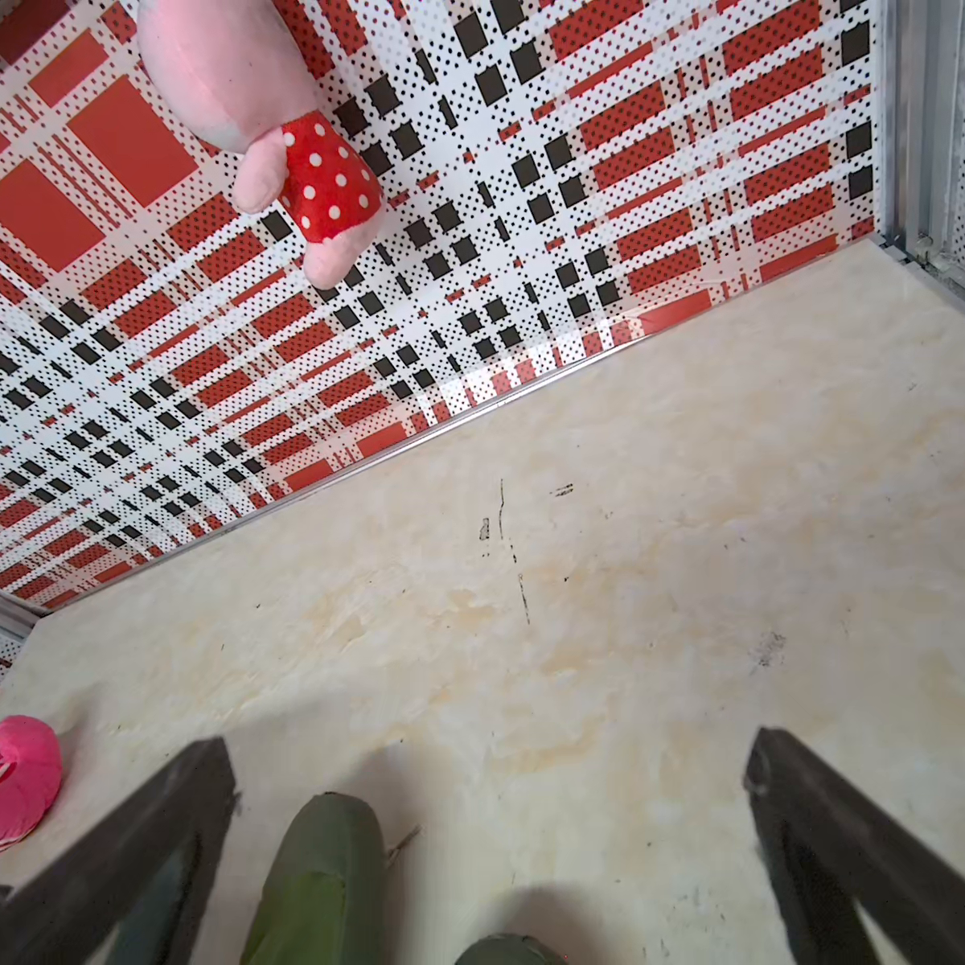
sideways offset of the plush toy @ (228,71) from fingertips (mm; count right as positive):
-156
Own-frame vertical gripper shift toward the plush toy @ (228,71):
up
remaining stroke from the gripper tips to the plush toy @ (228,71) (mm):
327
